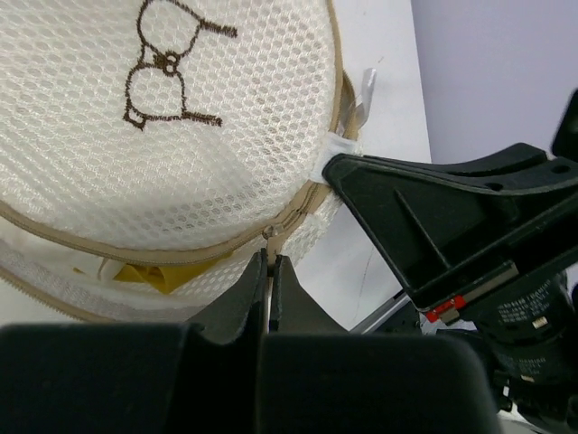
What distance is there between the surface at x=60, y=231 and the surface at x=312, y=287 in centimetres? Round it.
29 centimeters

Let me know whether the surface at x=60, y=231 is farther from the camera than 6 centimeters.
yes

nearer the camera? the surface at x=320, y=50 or the surface at x=29, y=51
the surface at x=29, y=51

Compute the depth of the surface at x=82, y=237 in camera coordinates. Answer in centimetres. Round it.
14 centimeters

Next, the distance between the surface at x=106, y=33 and the surface at x=320, y=50. Answer in centimetres. Round it.
9 centimeters

How far does the surface at x=312, y=287 lie from the point of view of this shot in centimetres? Round it.
39 centimeters

